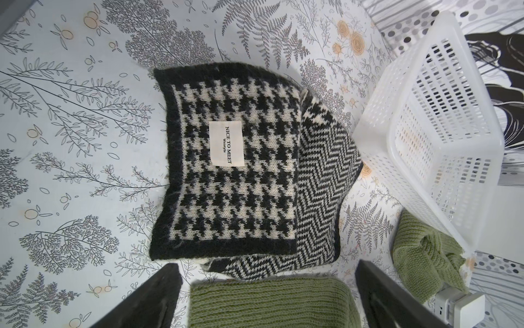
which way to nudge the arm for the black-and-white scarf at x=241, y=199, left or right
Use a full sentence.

Aligning the TCP with the black-and-white scarf at x=241, y=199 requires a shift to the left.

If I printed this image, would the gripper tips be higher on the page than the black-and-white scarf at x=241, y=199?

Nope.

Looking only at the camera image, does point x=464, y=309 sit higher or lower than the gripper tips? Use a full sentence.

In the camera image, point x=464, y=309 appears lower than the gripper tips.

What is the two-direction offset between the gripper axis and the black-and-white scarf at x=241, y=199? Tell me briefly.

Go 0.027 m left and 0.041 m down.

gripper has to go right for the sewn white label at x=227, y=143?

Nope.

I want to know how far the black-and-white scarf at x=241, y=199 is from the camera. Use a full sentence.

The estimated depth of the black-and-white scarf at x=241, y=199 from the camera is 0.214 m.

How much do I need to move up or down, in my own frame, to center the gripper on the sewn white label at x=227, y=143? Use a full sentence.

The vertical component of the sewn white label at x=227, y=143's offset from the gripper axis, in the wrist image, is 0.013 m up.

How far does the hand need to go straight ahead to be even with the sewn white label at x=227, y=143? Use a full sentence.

The sewn white label at x=227, y=143 lies ahead of the gripper tips, along the gripper axis, by 0.138 m.

